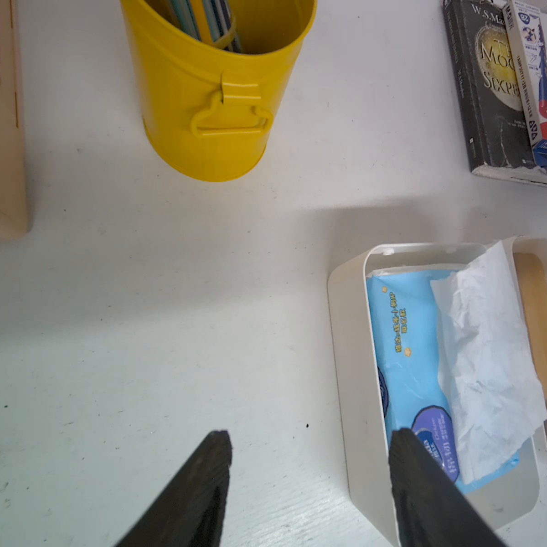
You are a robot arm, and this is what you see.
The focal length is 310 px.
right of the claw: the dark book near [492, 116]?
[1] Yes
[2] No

[1]

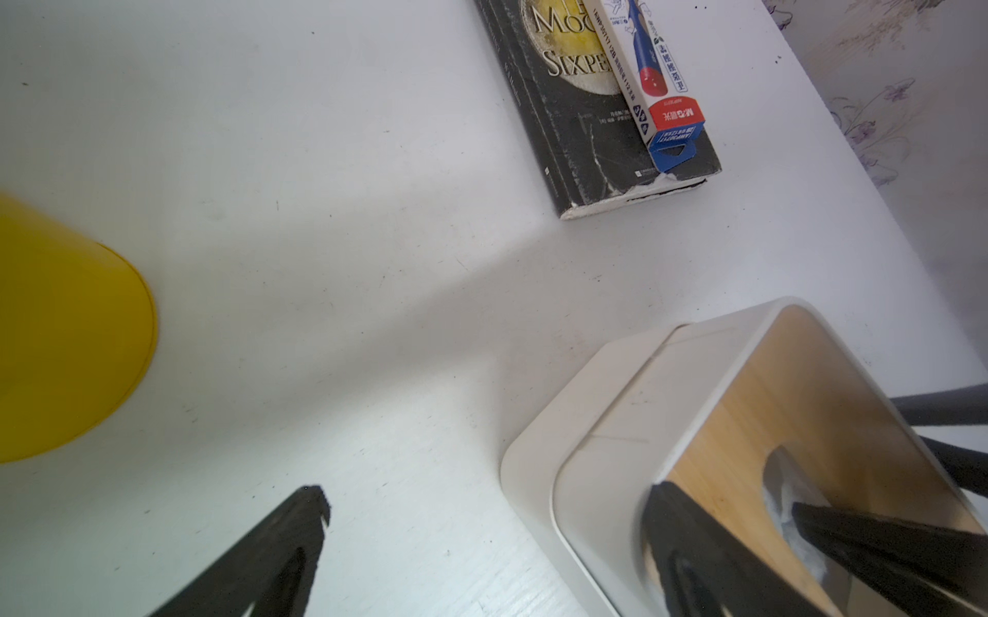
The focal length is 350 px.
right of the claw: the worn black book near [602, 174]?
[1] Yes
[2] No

[1]

